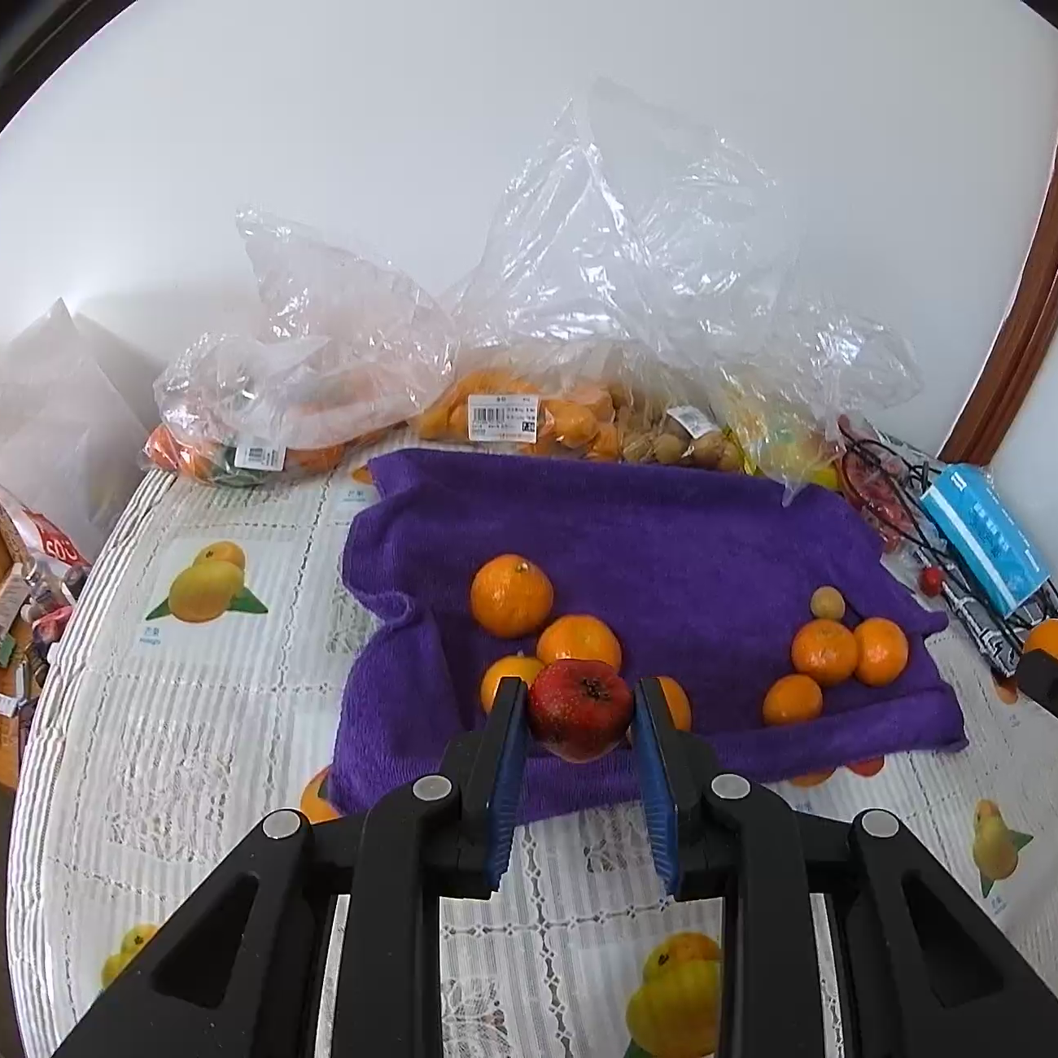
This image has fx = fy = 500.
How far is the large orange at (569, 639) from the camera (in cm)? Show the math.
Actual size ~ 3.8 cm
Edge pixels: (540, 637), (619, 644)
Size in pixels = sqrt((619 - 540)**2 + (644 - 637)**2) = 79 px
Distance = focal length * actual size / size in pixels = 500 * 3.8 / 79 = 24.1 cm
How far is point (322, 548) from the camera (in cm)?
28.6
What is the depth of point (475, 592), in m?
0.250
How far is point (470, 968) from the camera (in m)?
0.151
